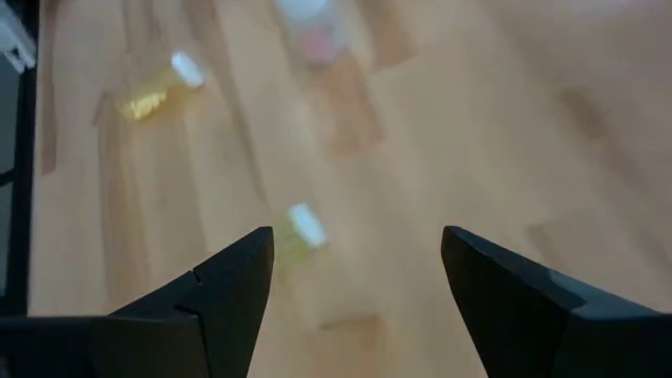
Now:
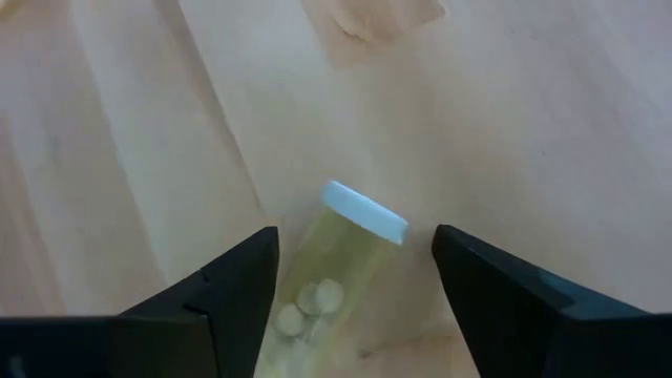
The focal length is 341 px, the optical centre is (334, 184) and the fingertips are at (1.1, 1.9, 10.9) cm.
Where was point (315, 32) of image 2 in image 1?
[318, 141]
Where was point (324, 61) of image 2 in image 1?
[320, 156]
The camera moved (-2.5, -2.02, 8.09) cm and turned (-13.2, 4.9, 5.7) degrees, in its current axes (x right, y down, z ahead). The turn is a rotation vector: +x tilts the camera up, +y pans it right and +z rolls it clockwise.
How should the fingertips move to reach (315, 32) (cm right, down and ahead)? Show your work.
Match in image 1: (318, 141)
Lens distortion: small
Corrected for the turn = (318, 141) rotated by (13.2, -4.9, -5.7) degrees = (278, 60)
Disparity in x = 278 - 315 = -37 px
Pixels from centre = 278 - 334 = -56 px
Depth = (focal length * move right - pixels from centre * move ahead) / disparity = (341 * (-2.5) - (-56) * 8.09) / (-37) = (-852.5 - (-453.04)) / (-37) = -399.46 / (-37) = 10.8 cm
Right of the camera = (x - centre x) * depth / focal length = (315 - 334) * 10.8 / 341 = -0.6 cm
Down from the camera = (y - centre y) * depth / focal length = (32 - 184) * 10.8 / 341 = -4.8 cm
Offset = (right, down, depth) - fingertips = (-0.6, -4.8, 10.8) - (1.1, 1.9, 10.9) = (-1.7, -6.7, -0.1) cm
Between the fingers? no
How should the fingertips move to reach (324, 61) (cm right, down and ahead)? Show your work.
Match in image 1: (320, 156)
Lens distortion: small
Corrected for the turn = (320, 156) rotated by (13.2, -4.9, -5.7) degrees = (282, 77)
Disparity in x = 282 - 324 = -42 px
Pixels from centre = 282 - 334 = -52 px
Depth = (focal length * move right - pixels from centre * move ahead) / disparity = (341 * (-2.5) - (-52) * 8.09) / (-42) = (-852.5 - (-420.68)) / (-42) = -431.82 / (-42) = 10.3 cm
Right of the camera = (x - centre x) * depth / focal length = (324 - 334) * 10.3 / 341 = -0.3 cm
Down from the camera = (y - centre y) * depth / focal length = (61 - 184) * 10.3 / 341 = -3.7 cm
Offset = (right, down, depth) - fingertips = (-0.3, -3.7, 10.3) - (1.1, 1.9, 10.9) = (-1.4, -5.6, -0.6) cm
Between the fingers? no
